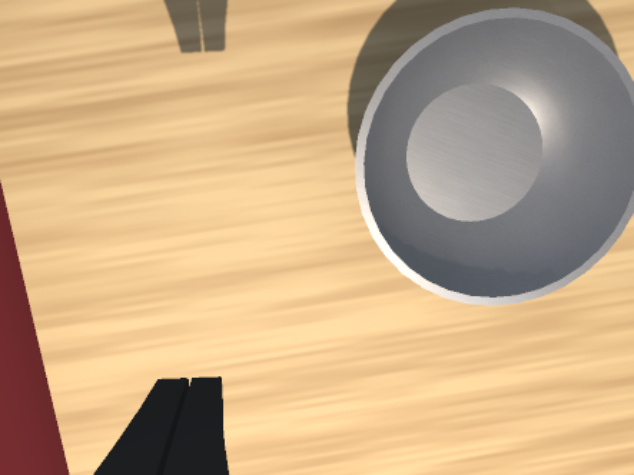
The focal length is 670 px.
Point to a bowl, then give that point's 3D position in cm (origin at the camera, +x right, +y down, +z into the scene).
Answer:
(501, 156), at (6.9, -3.1, 25.4)

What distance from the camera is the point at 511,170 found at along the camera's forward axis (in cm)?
25.6

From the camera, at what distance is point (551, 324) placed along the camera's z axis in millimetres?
278

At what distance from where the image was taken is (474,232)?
0.258 meters

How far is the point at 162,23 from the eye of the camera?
9.17 inches

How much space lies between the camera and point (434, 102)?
0.247m

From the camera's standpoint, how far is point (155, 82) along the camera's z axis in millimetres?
238

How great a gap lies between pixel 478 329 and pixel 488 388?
26 millimetres

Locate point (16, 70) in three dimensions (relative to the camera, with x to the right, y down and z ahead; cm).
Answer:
(-10.8, -6.0, 23.1)

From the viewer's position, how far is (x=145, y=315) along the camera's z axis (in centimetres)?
25.8

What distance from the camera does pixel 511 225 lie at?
0.847 feet

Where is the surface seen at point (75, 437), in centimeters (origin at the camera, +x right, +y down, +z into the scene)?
(-9.7, 8.0, 26.7)
